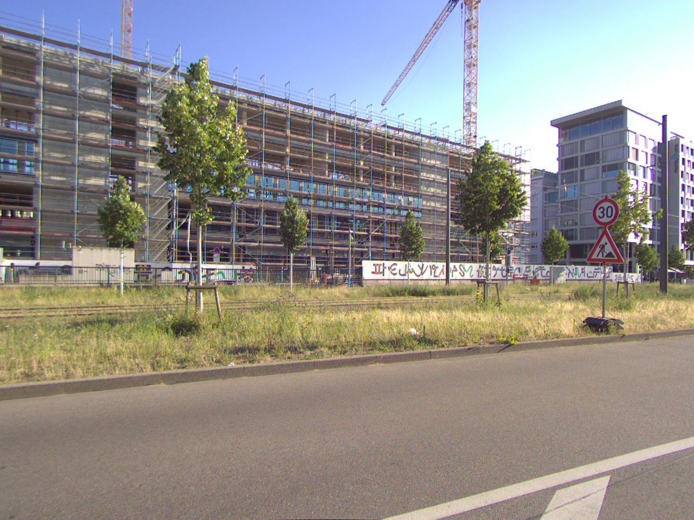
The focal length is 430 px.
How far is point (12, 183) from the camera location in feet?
119

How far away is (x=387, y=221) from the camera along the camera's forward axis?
5867 centimetres

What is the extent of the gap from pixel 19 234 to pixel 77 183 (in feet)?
20.5

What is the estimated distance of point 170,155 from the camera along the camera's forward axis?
8.56m

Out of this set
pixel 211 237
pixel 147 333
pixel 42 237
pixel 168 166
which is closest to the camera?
pixel 147 333

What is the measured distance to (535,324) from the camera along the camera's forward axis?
9363 millimetres

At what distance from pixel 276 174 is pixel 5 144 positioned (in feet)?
84.1

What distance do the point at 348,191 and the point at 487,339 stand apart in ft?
156

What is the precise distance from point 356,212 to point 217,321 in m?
45.7

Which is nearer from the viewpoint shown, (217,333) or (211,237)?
(217,333)

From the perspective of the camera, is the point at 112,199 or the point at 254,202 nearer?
the point at 112,199

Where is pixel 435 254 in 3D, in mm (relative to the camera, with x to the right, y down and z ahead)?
(13088, -805, 64203)

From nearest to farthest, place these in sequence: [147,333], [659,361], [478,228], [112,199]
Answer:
[659,361]
[147,333]
[478,228]
[112,199]

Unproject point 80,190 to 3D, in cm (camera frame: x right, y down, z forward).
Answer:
(-2422, -611, 3806)

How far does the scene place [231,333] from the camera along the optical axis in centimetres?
777

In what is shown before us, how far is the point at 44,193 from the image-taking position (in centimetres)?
3645

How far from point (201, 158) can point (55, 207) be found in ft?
111

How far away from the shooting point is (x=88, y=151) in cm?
3847

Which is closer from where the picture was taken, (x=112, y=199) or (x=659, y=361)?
(x=659, y=361)

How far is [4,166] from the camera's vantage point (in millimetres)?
34395

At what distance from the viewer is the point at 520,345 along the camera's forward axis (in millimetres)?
7733

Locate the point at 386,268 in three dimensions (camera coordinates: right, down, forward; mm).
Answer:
(4534, 971, 49598)

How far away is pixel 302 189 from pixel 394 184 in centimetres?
1587
